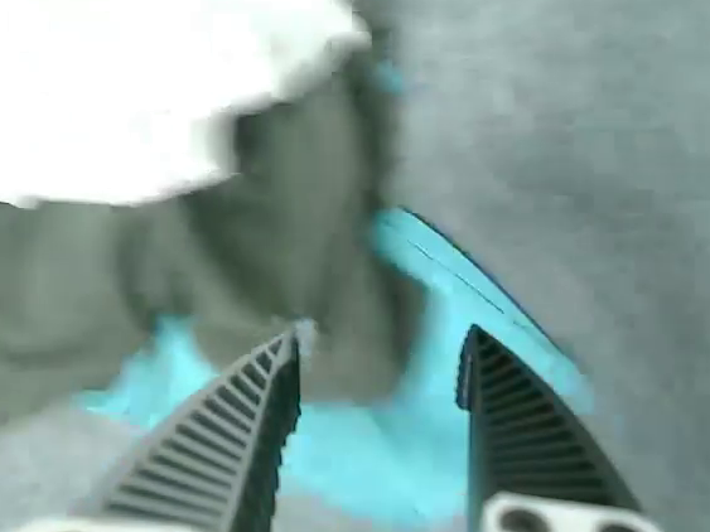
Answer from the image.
* **the spot at pixel (353, 62) depth estimate (inches):** 10
* **the spot at pixel (694, 343) vs the spot at pixel (207, 320) closest:** spot at pixel (207, 320)
* **the spot at pixel (10, 199) distance to camera (inches):** 9
* **the spot at pixel (502, 141) depth (inches):** 10
